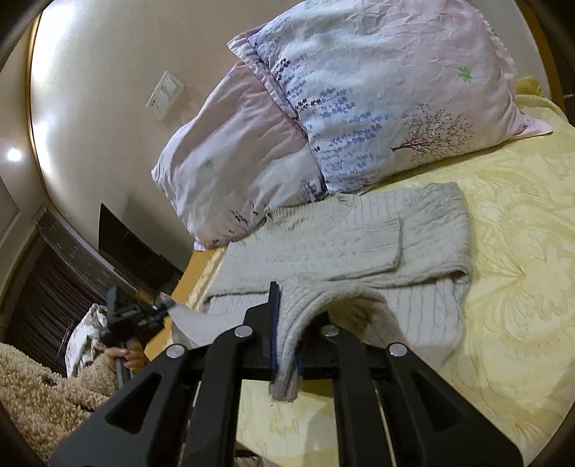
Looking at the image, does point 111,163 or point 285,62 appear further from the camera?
point 111,163

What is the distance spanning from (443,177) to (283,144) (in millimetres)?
298

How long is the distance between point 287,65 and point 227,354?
417 millimetres

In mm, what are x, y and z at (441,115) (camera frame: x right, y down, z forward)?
(216, -166, 220)

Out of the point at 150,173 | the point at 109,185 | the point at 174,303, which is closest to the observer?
the point at 174,303

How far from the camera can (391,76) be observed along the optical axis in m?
0.22

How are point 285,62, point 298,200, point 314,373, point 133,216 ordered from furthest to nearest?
1. point 133,216
2. point 298,200
3. point 285,62
4. point 314,373

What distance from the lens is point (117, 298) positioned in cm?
33.4

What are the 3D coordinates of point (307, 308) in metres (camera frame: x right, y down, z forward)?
(0.008, 0.028, 0.080)

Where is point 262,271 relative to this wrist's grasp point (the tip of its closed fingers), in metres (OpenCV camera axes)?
(-0.048, 0.033, 0.283)

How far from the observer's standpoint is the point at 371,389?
0.153 feet

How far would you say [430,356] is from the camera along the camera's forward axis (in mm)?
139

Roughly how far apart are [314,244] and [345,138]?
183mm

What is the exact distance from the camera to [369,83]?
9.71 inches

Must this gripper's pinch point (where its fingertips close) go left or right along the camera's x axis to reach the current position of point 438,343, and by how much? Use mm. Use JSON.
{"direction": "right", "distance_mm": 131}

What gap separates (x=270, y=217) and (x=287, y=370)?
0.44 m

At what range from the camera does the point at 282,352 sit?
70 mm

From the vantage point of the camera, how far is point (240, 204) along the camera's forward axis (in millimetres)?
517

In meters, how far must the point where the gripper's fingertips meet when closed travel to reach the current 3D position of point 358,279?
0.15

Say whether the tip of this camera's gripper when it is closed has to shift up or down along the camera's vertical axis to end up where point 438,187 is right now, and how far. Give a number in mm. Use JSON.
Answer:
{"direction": "up", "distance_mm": 94}

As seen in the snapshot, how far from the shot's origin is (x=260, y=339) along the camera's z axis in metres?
0.07

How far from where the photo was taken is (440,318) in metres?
0.16

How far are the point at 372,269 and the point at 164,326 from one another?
1.326 feet

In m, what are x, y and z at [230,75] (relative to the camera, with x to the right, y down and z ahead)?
(-0.111, -0.309, 0.341)

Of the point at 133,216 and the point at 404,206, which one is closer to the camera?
the point at 404,206

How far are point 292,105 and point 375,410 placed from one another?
0.42 m

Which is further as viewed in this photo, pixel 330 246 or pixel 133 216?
pixel 133 216
